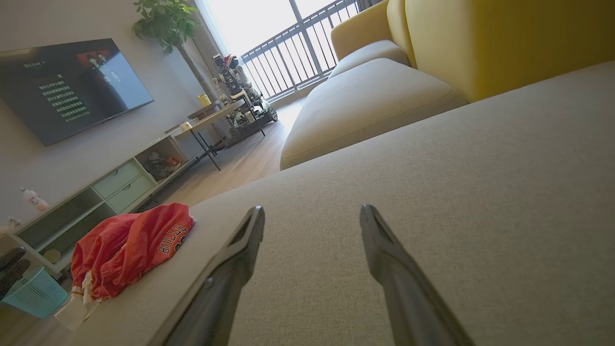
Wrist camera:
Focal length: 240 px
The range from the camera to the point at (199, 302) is 64 mm.
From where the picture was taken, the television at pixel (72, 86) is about 2074 mm away.
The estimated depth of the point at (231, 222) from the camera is 423 mm.
